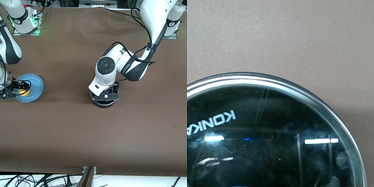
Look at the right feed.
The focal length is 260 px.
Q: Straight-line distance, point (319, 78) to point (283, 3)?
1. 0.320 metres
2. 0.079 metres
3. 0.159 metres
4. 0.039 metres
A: 2.
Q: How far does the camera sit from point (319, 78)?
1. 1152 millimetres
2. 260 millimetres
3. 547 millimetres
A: 2.
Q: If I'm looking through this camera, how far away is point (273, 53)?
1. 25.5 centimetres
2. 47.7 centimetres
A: 1.
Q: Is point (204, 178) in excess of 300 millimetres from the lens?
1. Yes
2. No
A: 2.
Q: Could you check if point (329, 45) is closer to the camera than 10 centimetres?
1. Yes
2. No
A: 2.
